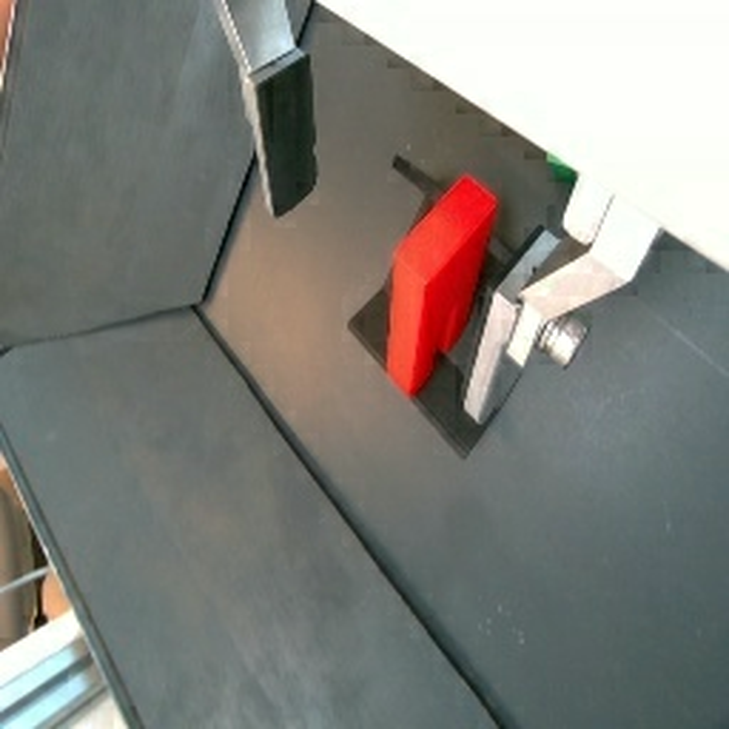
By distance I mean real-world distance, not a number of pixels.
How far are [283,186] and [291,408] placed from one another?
290 mm

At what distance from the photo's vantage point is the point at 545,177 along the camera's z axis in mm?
310

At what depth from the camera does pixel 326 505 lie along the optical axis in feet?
1.34

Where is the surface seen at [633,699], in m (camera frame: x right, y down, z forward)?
(0.192, 0.174, 0.304)

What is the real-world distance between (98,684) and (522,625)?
0.37 meters

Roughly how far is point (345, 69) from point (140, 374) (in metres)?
0.30

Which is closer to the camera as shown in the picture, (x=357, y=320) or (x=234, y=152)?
(x=357, y=320)

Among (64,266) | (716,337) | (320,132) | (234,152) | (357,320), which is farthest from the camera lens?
(64,266)

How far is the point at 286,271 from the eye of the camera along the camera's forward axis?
1.405 ft

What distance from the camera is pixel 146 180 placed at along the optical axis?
427 mm

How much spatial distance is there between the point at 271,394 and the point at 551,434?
0.26 m

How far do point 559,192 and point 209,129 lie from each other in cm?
30.9

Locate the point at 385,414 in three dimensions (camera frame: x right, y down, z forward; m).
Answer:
(0.026, 0.032, 0.385)

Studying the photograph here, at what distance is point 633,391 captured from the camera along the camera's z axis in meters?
0.29

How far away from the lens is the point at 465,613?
36.2cm

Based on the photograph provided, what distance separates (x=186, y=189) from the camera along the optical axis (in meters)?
0.43

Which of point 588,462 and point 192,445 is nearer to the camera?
point 588,462

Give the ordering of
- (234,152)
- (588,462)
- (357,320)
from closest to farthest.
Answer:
(588,462) → (357,320) → (234,152)

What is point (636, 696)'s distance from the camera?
30.3cm

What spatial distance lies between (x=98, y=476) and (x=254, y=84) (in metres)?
0.39

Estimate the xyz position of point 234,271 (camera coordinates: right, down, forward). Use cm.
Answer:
(-12.6, -7.2, 46.1)

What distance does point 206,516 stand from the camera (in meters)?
0.41

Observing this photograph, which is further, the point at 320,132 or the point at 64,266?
the point at 64,266
